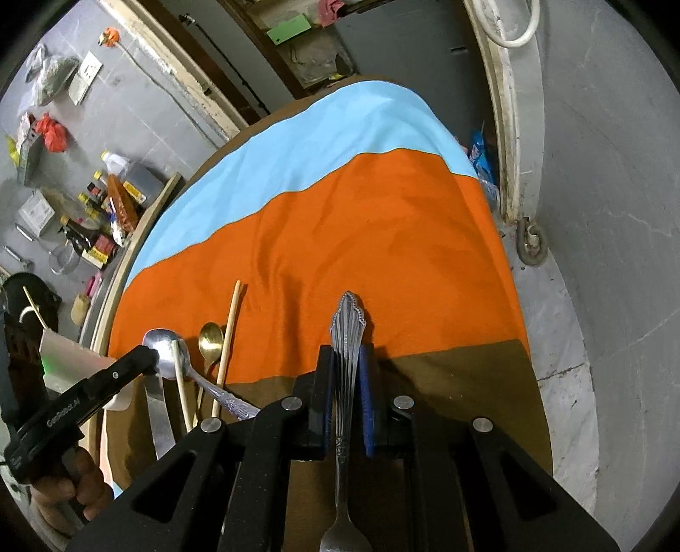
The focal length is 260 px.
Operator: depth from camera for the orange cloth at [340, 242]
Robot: From where the picture was taken, the orange cloth at [340, 242] is about 0.164 metres away.
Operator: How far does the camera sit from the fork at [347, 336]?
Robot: Along the camera's viewing axis, the fork at [347, 336] is 0.126 metres out.
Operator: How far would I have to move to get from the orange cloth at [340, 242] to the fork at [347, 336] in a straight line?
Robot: The real-world distance between the orange cloth at [340, 242] and the fork at [347, 336] is approximately 0.065 metres.
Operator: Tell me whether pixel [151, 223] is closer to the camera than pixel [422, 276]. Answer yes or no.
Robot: No.
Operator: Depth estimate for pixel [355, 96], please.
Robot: Pixel [355, 96] is at a depth of 0.229 metres.
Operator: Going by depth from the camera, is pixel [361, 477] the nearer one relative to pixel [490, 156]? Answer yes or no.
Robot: Yes.
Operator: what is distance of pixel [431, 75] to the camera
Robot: Relative to the camera, pixel [431, 75] sits at a depth of 0.687 metres.
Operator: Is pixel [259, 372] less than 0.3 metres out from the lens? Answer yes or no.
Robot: Yes.
